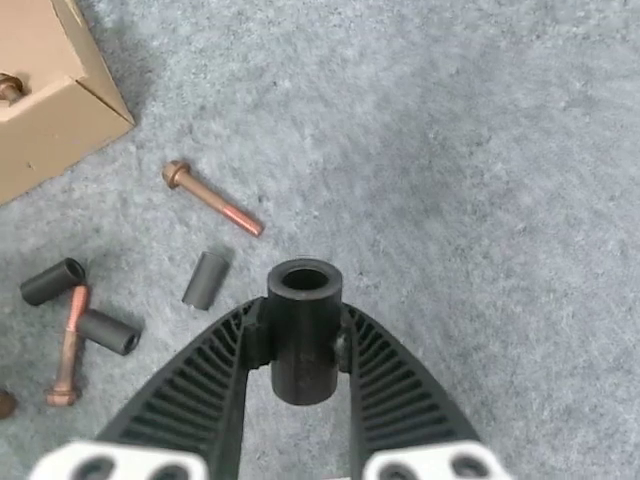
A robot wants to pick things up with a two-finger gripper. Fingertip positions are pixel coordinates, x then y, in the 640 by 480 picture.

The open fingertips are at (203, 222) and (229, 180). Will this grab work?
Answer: Yes

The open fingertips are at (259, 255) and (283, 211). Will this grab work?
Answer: No

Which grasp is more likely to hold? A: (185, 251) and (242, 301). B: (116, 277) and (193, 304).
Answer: A

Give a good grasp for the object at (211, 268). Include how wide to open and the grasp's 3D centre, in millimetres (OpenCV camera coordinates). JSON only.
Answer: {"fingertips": [[182, 271], [237, 292]], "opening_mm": 40, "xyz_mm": [-77, 27, 289]}

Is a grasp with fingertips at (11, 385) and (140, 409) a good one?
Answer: No

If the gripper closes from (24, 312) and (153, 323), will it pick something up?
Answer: Yes

